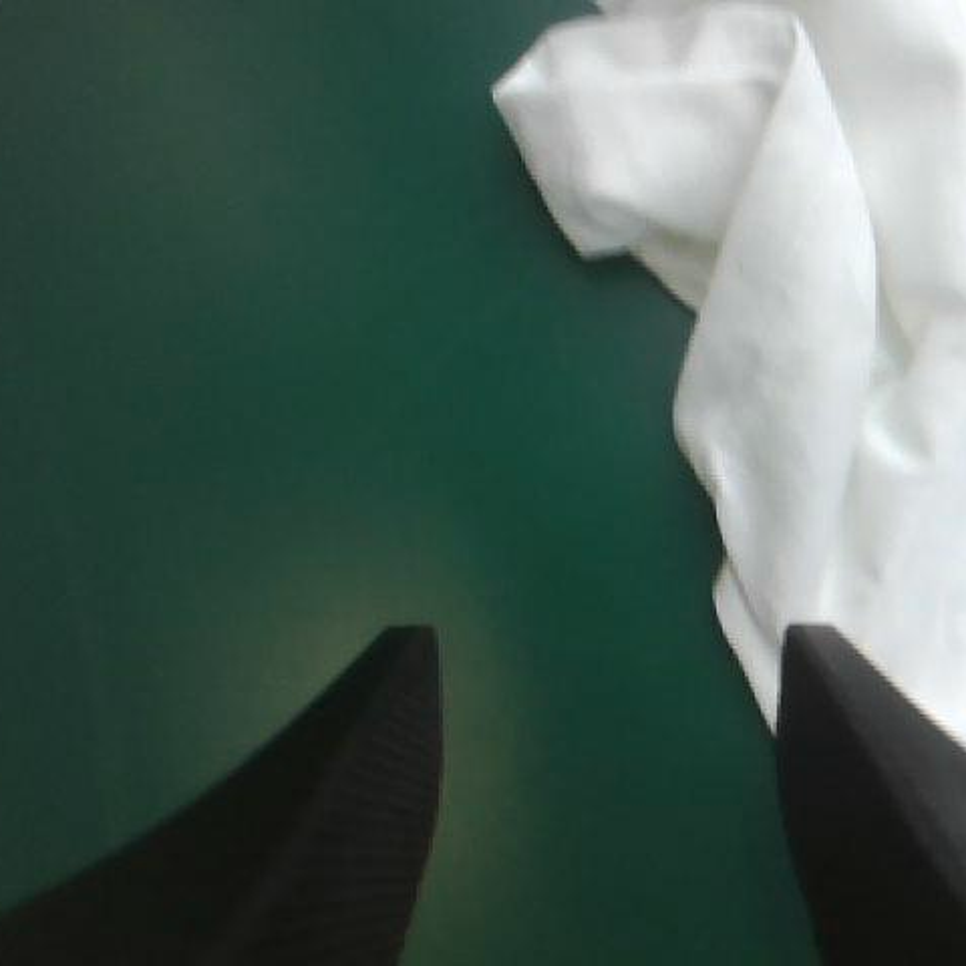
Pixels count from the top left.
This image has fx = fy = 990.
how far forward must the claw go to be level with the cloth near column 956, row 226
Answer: 4.1 in
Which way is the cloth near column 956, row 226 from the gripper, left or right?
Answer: right
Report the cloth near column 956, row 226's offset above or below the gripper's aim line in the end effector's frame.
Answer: up 1.5 in
